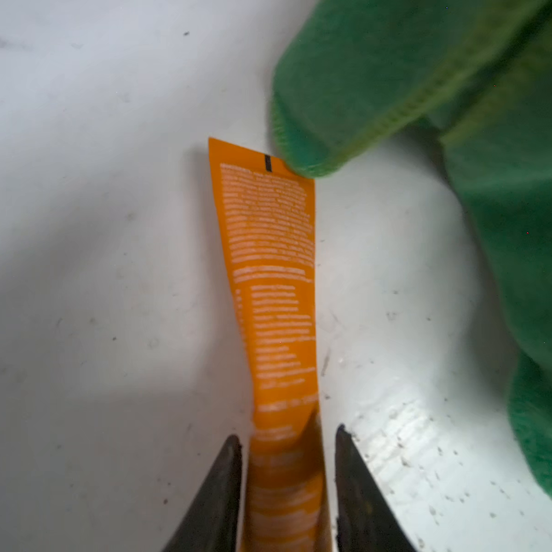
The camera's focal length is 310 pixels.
Please report the up or down distance, in the wrist camera image, between the gripper's pointing line and the orange toothpaste tube at column 274, row 286. Report lengths in cm. Answer: up by 3.6
how far away is the orange toothpaste tube at column 274, row 286 from the camera in this shot
Report lengths in cm. Digits only. Answer: 10.5
By how much, and which way, is the orange toothpaste tube at column 274, row 286 off to the side of the gripper, in cm? Answer: left by 0.3
